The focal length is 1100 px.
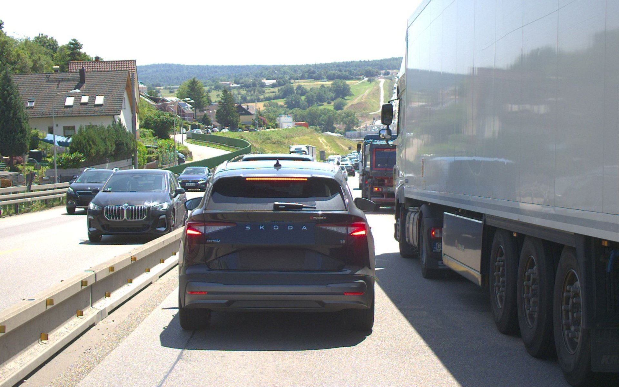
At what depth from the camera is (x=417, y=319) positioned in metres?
11.5

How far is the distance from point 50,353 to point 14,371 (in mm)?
892

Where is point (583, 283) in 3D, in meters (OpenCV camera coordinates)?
(1.92, 0.65, 7.69)

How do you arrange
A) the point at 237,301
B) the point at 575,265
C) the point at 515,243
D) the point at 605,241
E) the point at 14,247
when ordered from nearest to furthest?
1. the point at 605,241
2. the point at 575,265
3. the point at 237,301
4. the point at 515,243
5. the point at 14,247

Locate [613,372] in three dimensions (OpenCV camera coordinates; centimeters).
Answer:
(191, 113, 691)

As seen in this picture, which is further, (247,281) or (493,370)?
(247,281)

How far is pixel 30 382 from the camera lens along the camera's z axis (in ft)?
25.5

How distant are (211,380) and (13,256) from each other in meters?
12.5

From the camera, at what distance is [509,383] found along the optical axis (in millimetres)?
8029

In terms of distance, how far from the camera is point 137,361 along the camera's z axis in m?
8.89

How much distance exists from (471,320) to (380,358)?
2657 millimetres

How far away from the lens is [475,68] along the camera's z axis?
11868 millimetres

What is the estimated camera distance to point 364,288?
9.36 meters

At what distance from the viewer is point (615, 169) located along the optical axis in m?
6.54

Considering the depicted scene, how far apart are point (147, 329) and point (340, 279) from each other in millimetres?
2275

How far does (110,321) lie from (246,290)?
2294mm

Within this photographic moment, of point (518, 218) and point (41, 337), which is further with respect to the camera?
point (518, 218)

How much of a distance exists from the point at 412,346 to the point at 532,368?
1.32 m

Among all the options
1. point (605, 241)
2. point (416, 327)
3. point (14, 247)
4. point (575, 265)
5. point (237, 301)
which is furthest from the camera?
point (14, 247)

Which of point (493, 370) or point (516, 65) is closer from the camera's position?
point (493, 370)

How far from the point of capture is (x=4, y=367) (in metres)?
7.40

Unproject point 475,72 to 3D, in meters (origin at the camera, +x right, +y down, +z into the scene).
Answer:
(1.81, -1.25, 11.89)

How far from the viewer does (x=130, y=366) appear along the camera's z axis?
8666 mm
